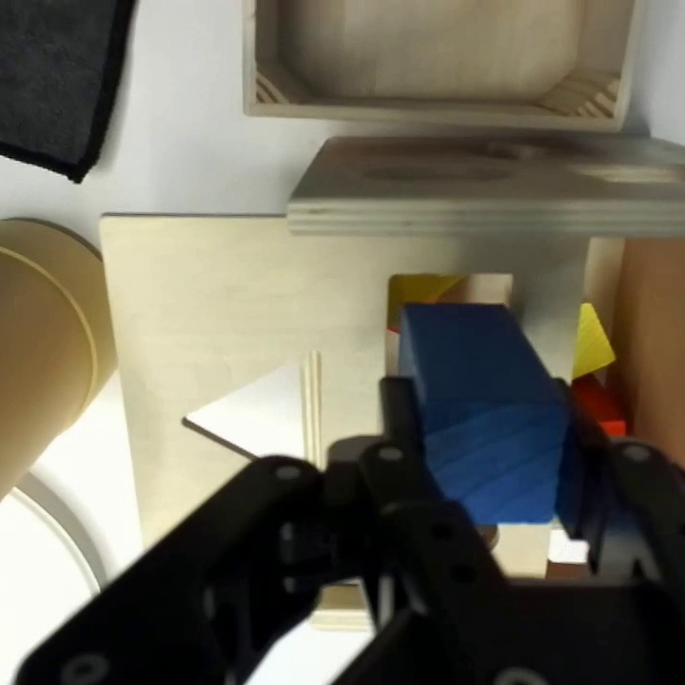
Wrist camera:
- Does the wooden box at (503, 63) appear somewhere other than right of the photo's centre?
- No
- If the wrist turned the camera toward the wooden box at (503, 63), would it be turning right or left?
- Right
